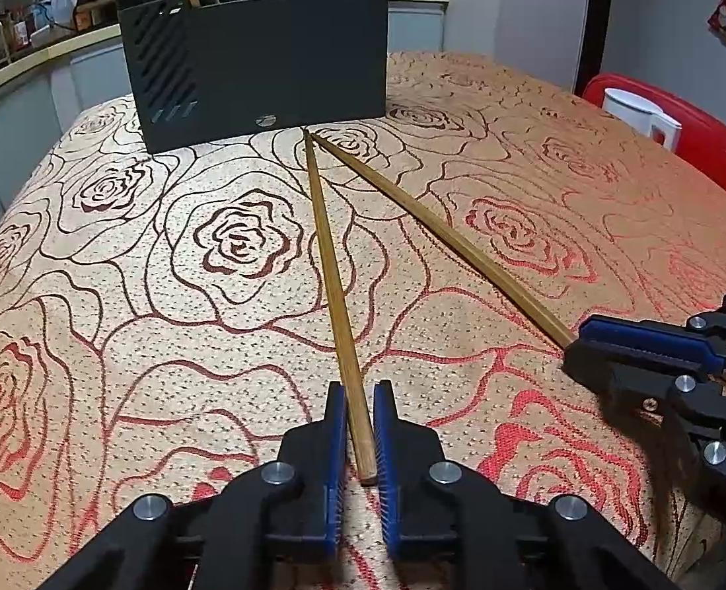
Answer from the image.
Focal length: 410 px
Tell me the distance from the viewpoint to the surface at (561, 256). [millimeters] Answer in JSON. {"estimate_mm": 191}
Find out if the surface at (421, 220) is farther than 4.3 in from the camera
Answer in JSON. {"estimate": true}
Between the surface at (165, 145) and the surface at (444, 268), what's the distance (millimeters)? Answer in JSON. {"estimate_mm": 250}
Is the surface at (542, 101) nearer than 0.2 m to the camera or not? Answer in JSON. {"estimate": false}
